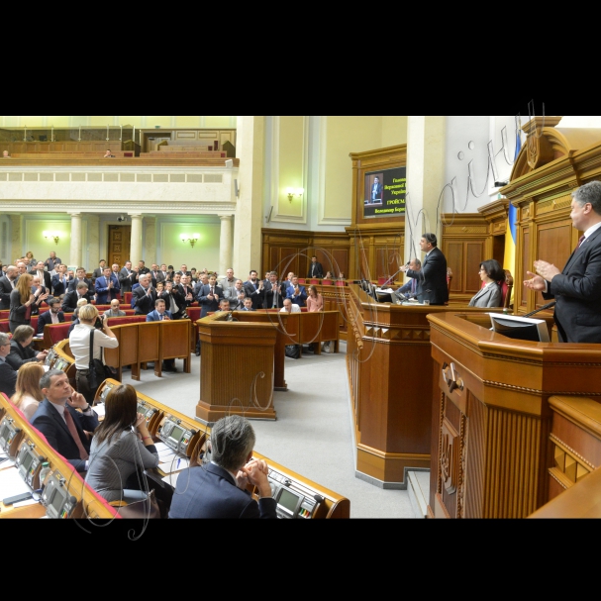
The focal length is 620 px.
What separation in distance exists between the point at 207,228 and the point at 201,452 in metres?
17.2

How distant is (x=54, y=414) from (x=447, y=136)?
1037 centimetres

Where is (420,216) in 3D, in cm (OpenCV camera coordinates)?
(243, -171, 1265)

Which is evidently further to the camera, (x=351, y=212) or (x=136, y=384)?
(x=351, y=212)

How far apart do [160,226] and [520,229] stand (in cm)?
1491

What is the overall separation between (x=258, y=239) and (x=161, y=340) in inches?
372

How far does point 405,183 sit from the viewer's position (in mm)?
15161

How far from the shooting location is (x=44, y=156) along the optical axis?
1847cm

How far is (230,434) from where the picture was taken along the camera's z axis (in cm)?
225

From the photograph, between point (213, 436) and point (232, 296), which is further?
point (232, 296)

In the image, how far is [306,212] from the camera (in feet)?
60.0

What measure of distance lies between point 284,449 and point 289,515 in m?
2.86

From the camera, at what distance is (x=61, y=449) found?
3.61 metres

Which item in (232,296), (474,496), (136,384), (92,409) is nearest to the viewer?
(474,496)

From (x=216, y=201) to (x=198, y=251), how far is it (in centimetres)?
291

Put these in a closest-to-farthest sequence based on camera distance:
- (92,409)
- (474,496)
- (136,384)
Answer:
(474,496)
(92,409)
(136,384)

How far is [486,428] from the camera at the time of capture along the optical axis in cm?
203

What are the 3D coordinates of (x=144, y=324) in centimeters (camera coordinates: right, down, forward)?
(-205, 31, 815)

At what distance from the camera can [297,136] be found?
18.0m

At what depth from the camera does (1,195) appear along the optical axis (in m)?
18.6

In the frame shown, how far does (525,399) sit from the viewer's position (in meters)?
1.85

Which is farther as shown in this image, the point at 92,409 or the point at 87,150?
the point at 87,150

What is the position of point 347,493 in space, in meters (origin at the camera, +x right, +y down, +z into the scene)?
(0.31, 1.29, 4.13)
